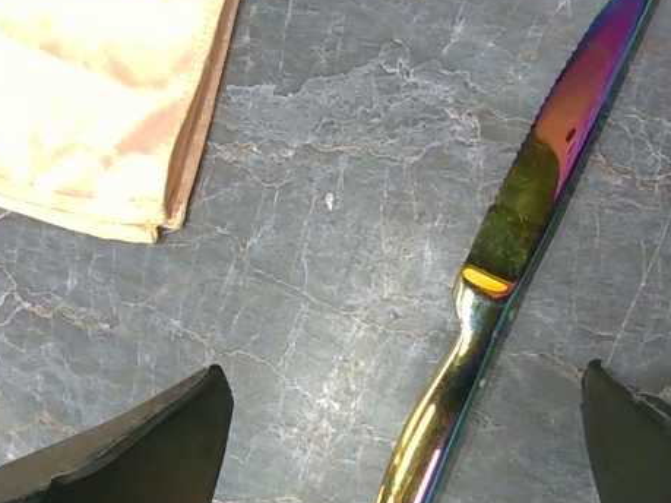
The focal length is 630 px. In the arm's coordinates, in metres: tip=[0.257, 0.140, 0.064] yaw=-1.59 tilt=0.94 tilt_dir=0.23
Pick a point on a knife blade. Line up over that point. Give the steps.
Knife blade: at (531, 198)
Going straight down, the gripper lands at: (459, 364)
Gap right in the picture ≈ 0.023 m
Gap up in the picture ≈ 0.050 m
Picture right, in the arm's axes = (cos(yaw), sin(yaw)) = (cos(-1.59), sin(-1.59)) = (-0.019, -1.000)
Picture up, in the arm's axes = (-sin(yaw), cos(yaw)) = (1.000, -0.019)
Move = gap right * picture right + gap up * picture up = 0.023 * (-0.019, -1.000) + 0.050 * (1.000, -0.019) = (0.050, -0.024) m
Goal = tip + move = (0.257, 0.140) + (0.050, -0.024) = (0.307, 0.116) m
Distance to move = sqrt(0.050^2 + (-0.024)^2) = 0.055 m
Lined up before moving (within 0.02 m)? 0.055 >= 0.02, so no
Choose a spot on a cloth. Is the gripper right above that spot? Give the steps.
Cloth: at (6, 73)
Going straight down, the gripper lands at: (459, 364)
Gap right in the picture ≈ -0.198 m
Gap up in the picture ≈ 0.118 m
Picture right, in the arm's axes = (cos(yaw), sin(yaw)) = (cos(-1.59), sin(-1.59)) = (-0.019, -1.000)
Picture up, in the arm's axes = (-sin(yaw), cos(yaw)) = (1.000, -0.019)
Move = gap right * picture right + gap up * picture up = -0.198 * (-0.019, -1.000) + 0.118 * (1.000, -0.019) = (0.122, 0.196) m
Goal = tip + move = (0.257, 0.140) + (0.122, 0.196) = (0.379, 0.336) m
Distance to move = sqrt(0.122^2 + 0.196^2) = 0.231 m
Lined up (within 0.02 m)? 0.231 >= 0.02, so no
